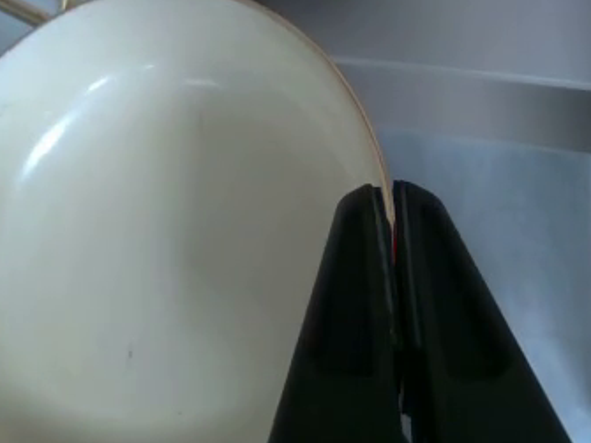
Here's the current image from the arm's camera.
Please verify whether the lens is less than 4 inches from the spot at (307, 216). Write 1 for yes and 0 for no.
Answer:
0
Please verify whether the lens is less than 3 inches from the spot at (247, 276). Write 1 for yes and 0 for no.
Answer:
0
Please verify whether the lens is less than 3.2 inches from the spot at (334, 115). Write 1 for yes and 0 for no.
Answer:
0
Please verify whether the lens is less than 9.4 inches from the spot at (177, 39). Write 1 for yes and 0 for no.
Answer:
1
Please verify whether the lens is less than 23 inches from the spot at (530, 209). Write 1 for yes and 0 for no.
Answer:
0
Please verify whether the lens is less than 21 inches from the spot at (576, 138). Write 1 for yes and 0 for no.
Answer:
0
